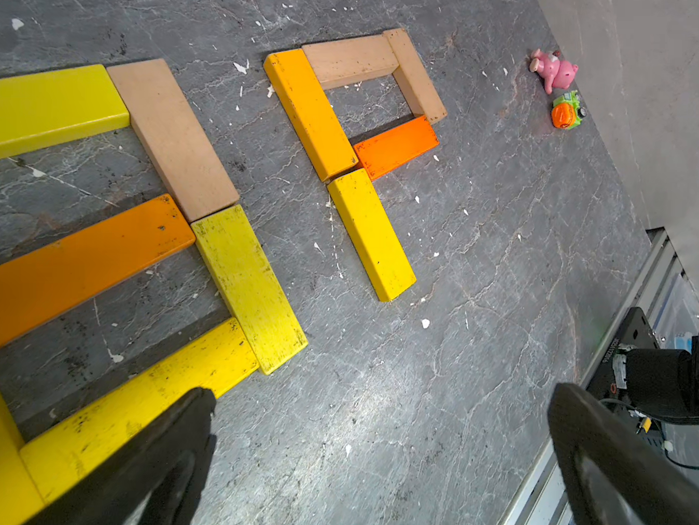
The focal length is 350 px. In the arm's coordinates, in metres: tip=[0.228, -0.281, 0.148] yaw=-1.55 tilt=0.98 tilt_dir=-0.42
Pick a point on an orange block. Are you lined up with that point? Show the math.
Orange block: at (33, 288)
Spot straight below the gripper: (259, 389)
Error right in the picture: about -0.104 m
Error up in the picture: about 0.041 m
Picture right, in the arm's axes = (cos(yaw), sin(yaw)) = (cos(-1.55), sin(-1.55)) = (0.021, -1.000)
Picture up, in the arm's axes = (-sin(yaw), cos(yaw)) = (1.000, 0.021)
Move = error right * picture right + error up * picture up = -0.104 * (0.021, -1.000) + 0.041 * (1.000, 0.021) = (0.039, 0.105) m
Target = tip + move = (0.228, -0.281) + (0.039, 0.105) = (0.267, -0.176) m
Distance to move = sqrt(0.039^2 + 0.105^2) = 0.112 m
Lined up (within 0.02 m)? 0.112 >= 0.02, so no
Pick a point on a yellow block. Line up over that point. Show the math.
Yellow block: at (71, 97)
Spot straight below the gripper: (259, 389)
Error right in the picture: about -0.113 m
Error up in the picture: about 0.128 m
Picture right, in the arm's axes = (cos(yaw), sin(yaw)) = (cos(-1.55), sin(-1.55)) = (0.021, -1.000)
Picture up, in the arm's axes = (-sin(yaw), cos(yaw)) = (1.000, 0.021)
Move = error right * picture right + error up * picture up = -0.113 * (0.021, -1.000) + 0.128 * (1.000, 0.021) = (0.126, 0.116) m
Target = tip + move = (0.228, -0.281) + (0.126, 0.116) = (0.354, -0.165) m
Distance to move = sqrt(0.126^2 + 0.116^2) = 0.171 m
Lined up before moving (within 0.02 m)? 0.171 >= 0.02, so no
